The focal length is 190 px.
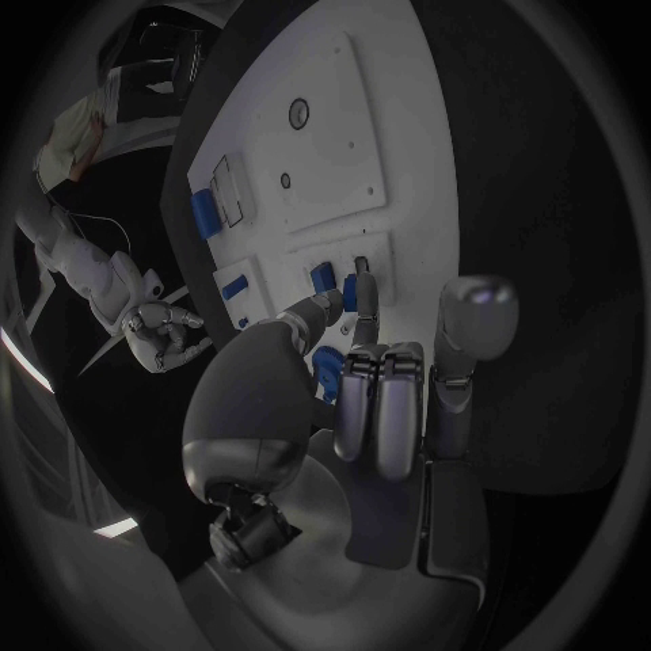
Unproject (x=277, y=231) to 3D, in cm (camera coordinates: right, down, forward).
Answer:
(-5.8, -8.7, 19.7)

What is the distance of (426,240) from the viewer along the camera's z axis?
0.391ft

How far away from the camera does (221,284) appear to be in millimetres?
311

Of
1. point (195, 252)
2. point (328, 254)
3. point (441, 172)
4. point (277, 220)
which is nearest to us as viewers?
point (441, 172)

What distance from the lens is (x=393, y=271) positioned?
0.142 meters

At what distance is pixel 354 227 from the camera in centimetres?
14.7

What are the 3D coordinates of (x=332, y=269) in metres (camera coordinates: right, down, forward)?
(0.004, -0.043, 0.170)

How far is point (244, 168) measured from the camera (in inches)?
6.95

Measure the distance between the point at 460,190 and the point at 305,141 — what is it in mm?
122

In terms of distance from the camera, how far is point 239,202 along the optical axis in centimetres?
18.0

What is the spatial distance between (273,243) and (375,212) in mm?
130

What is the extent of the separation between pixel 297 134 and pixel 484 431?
316 millimetres

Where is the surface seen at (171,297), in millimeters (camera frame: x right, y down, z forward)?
(-1281, -190, 1186)

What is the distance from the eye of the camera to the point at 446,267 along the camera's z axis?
119 mm

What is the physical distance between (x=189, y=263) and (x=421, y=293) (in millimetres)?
588

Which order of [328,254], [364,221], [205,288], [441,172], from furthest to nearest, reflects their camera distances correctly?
[205,288] > [328,254] > [364,221] > [441,172]

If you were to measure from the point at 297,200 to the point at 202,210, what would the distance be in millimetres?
180

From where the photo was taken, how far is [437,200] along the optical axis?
10.2 centimetres

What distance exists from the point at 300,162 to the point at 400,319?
143 millimetres

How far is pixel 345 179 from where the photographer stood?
4.84 inches

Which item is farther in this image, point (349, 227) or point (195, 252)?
point (195, 252)

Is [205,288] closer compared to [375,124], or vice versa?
[375,124]
